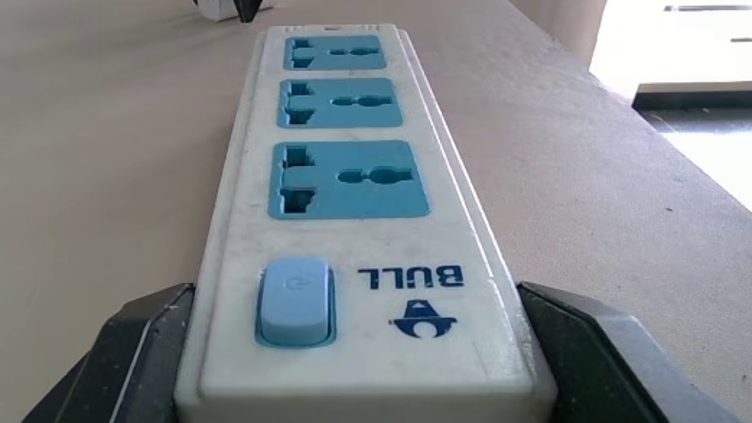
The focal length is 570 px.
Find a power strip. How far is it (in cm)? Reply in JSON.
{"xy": [363, 352], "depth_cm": 8.5}
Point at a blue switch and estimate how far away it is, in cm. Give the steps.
Location: (295, 295)
Opposite edges: (260, 302), (332, 302)
Size in the image = 332 - 260 = 72 px
Physical size ~ 1.1 cm
Depth = focal length * physical size / size in the image = 570 * 1.1 / 72 = 8.7 cm
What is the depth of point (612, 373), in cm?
6.9
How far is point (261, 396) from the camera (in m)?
0.08
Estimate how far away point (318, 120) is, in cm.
14.9
